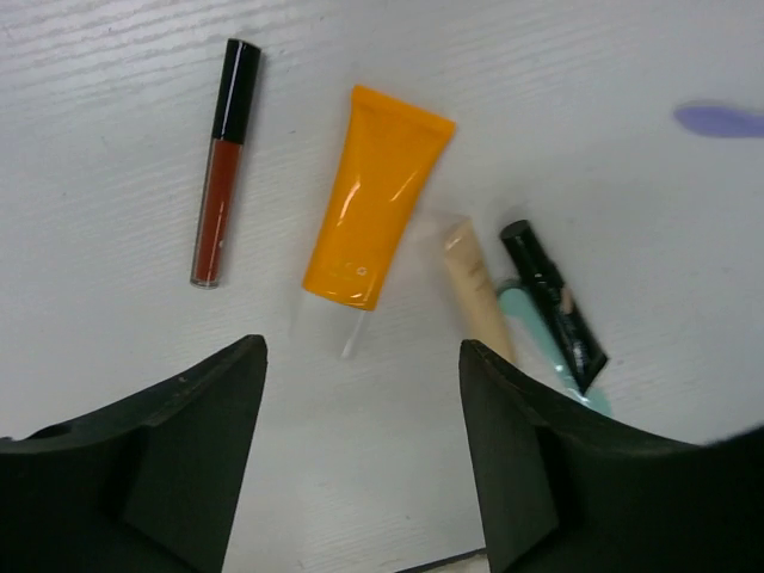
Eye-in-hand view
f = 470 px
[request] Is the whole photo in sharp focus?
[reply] No, the left side is fairly sharp, but the right side is blurry.
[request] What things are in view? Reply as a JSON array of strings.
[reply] ["lip gloss with black cap", "orange squeeze tube with clear cap", "beige tube with clear cap", "black tube", "teal object", "purple object", "black gripper fingers", "white surface"]
[request] I need the approach-axis distance from the fingertips to the black tube at (552, 305). I need it in centimeters. Roughly is fine.
[reply] 6
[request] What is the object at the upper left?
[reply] It looks like a brownish-red lip gloss with a black cap.
[request] Give the lateral move that would center the gripper on the red lip gloss at (221, 161). I need it in centimeters. Roughly is fine. Use signs: + is right.
[reply] -6
[request] In gripper-forward terms, how far away is the orange tube at (376, 197) from the tips? I need it in centimeters. Roughly is fine.
[reply] 8
